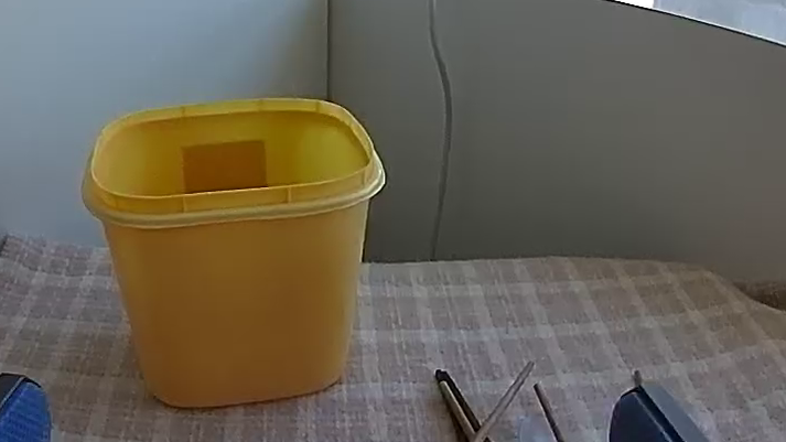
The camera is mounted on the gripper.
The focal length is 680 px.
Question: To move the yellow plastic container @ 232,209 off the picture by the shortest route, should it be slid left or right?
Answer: left

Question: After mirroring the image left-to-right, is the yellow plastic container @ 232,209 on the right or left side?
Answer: right

